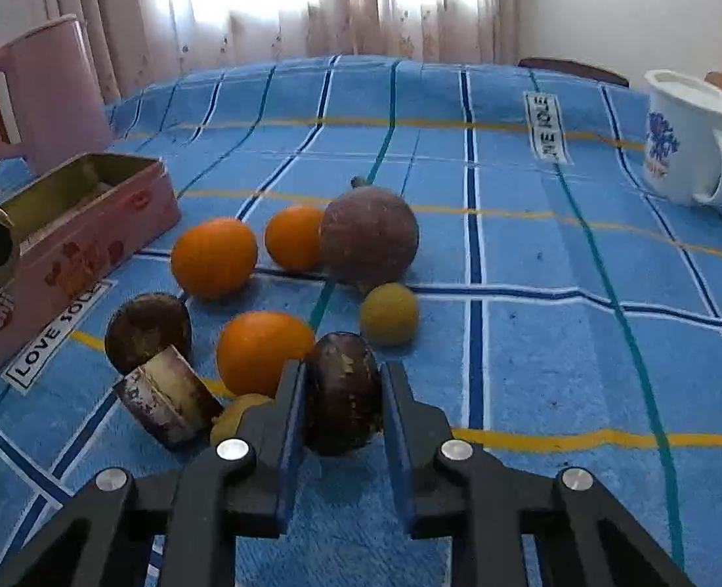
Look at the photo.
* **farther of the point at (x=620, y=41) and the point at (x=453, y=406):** point at (x=620, y=41)
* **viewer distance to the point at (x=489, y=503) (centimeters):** 6.3
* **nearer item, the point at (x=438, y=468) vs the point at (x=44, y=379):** point at (x=438, y=468)
